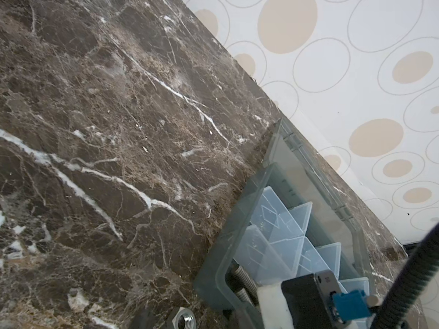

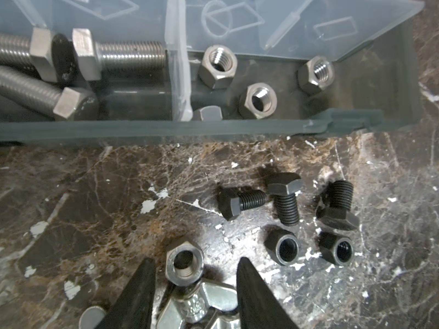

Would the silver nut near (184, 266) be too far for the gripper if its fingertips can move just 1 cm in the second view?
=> Yes.
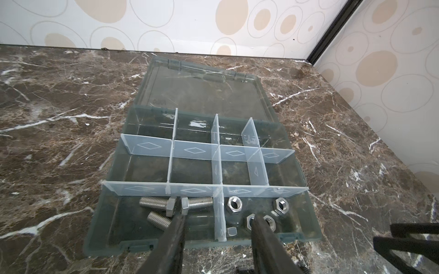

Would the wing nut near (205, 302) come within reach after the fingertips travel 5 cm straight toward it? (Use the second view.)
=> Yes.
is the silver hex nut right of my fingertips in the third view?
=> Yes.
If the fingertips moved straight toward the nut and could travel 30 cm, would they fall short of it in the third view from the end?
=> No.
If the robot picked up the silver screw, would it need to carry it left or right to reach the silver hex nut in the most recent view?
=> Right.
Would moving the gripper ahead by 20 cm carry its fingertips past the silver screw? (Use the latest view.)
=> Yes.
